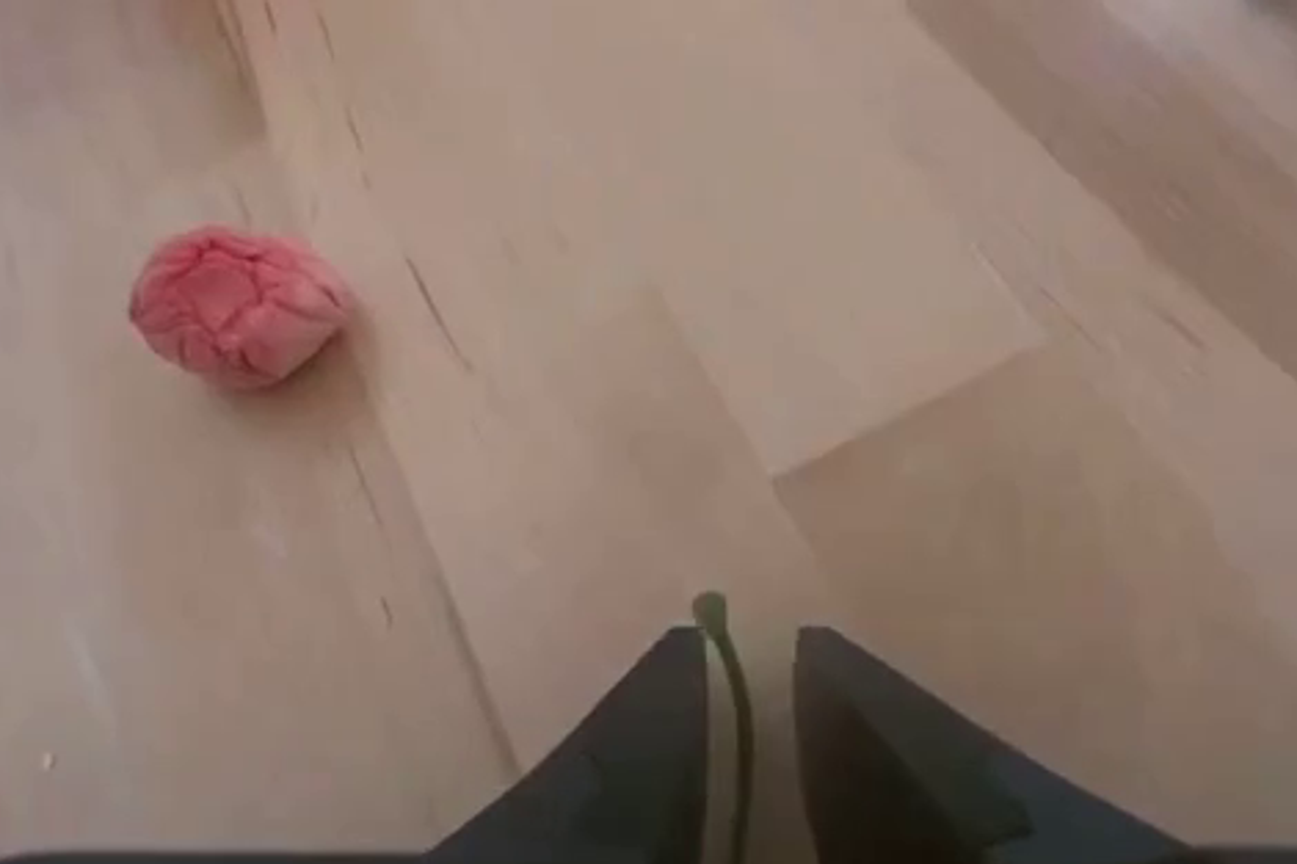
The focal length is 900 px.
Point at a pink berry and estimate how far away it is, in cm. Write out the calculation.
Position in the image: (238, 305)
Endpoints: (203, 379), (273, 239)
Apparent size = sqrt((273 - 203)**2 + (379 - 239)**2) = 157 px
True size ~ 2.3 cm
Depth = focal length * true size / apparent size = 900 * 2.3 / 157 = 13.2 cm
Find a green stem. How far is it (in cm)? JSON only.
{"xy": [740, 724], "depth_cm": 11.2}
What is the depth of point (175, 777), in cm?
11.8
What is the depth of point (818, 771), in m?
0.094
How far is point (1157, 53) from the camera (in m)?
0.148
